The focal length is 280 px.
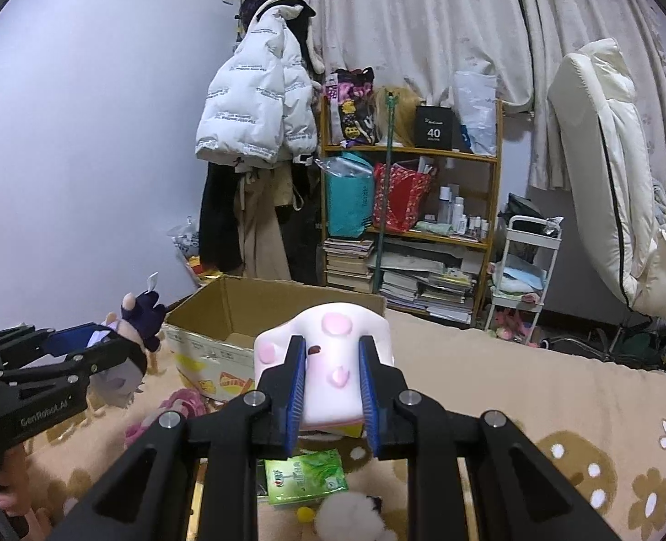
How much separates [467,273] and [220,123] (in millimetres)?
1063

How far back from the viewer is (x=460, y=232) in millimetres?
1024

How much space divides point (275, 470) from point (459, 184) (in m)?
1.24

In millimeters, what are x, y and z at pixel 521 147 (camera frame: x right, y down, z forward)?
(824, -541, 946)

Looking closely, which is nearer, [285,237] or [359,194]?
[359,194]

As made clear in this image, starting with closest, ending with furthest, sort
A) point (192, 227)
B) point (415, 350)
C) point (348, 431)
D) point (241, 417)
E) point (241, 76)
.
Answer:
point (241, 417) < point (348, 431) < point (415, 350) < point (241, 76) < point (192, 227)

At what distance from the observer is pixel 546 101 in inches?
28.87

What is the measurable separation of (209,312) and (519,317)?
48.67 inches

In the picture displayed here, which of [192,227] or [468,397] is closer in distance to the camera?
[468,397]

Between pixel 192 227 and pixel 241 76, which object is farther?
pixel 192 227

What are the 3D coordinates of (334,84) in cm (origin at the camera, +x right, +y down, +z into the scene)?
(0.7, -70.4, 90.1)

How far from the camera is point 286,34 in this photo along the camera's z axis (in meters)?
0.82

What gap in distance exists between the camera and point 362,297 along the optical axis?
357 millimetres

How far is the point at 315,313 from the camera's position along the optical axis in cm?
12.0

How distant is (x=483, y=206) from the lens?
3.555ft

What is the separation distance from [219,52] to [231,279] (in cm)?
138.8

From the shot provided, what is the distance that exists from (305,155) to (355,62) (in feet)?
1.82

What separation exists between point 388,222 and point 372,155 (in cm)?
27.2

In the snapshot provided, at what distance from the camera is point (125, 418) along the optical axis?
0.859 ft

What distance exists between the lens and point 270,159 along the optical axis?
87.1cm

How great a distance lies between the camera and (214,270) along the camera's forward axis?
3.801ft

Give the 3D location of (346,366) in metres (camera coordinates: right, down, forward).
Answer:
(0.005, 0.036, 0.103)

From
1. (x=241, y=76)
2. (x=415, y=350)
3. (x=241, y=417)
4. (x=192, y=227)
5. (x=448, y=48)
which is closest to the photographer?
(x=241, y=417)
